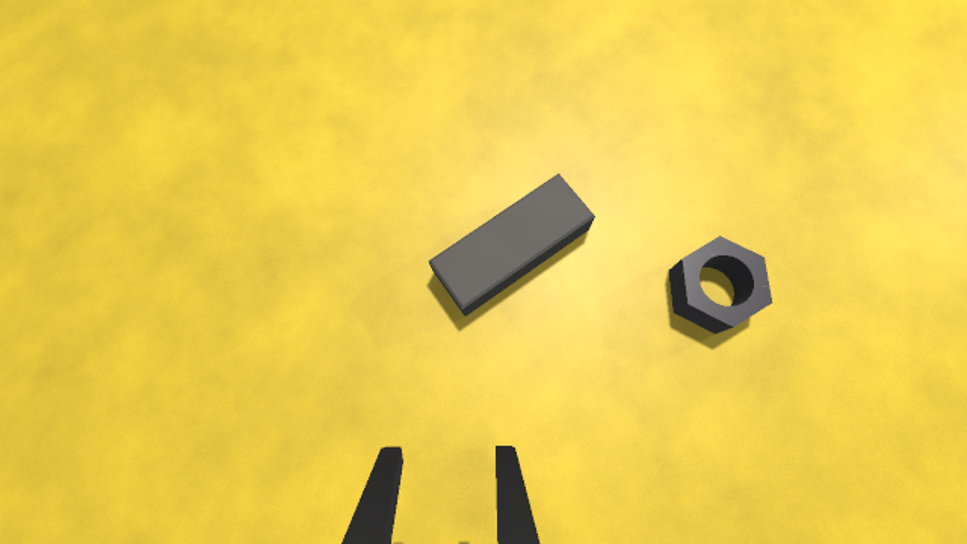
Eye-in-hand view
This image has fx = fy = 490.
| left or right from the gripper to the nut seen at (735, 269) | right |
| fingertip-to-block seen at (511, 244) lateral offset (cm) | right: 2 |
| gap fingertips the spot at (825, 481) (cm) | 20 |
